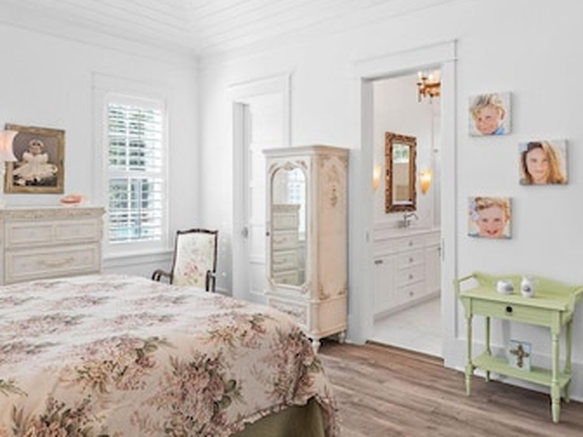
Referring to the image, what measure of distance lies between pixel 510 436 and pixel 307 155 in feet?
8.34

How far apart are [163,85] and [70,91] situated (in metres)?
1.09

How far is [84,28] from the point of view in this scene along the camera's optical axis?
4636 mm

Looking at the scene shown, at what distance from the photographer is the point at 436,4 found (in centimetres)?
383

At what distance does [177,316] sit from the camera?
2.35m

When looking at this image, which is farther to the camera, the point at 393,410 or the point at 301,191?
the point at 301,191

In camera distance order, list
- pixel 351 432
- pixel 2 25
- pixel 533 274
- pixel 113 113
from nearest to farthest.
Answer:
pixel 351 432
pixel 533 274
pixel 2 25
pixel 113 113

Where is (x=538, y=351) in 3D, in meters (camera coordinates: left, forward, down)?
(-1.73, 3.48, 0.92)

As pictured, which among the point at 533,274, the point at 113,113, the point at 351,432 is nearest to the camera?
the point at 351,432

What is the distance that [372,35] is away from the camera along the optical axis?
167 inches

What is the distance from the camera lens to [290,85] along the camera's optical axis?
491cm

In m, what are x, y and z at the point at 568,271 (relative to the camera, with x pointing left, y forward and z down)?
(-1.88, 3.35, 0.35)

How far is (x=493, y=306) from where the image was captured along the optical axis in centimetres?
328

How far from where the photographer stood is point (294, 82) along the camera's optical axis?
4879mm

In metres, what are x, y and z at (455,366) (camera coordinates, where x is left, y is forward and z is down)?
(-1.27, 3.85, 1.14)

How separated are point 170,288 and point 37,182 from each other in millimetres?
2197

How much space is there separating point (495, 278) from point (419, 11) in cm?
220

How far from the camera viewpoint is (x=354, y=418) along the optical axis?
3061 mm

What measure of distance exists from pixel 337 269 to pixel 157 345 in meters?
2.72

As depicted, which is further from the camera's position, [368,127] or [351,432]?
[368,127]

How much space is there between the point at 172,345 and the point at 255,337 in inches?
16.4

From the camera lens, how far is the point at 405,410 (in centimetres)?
317
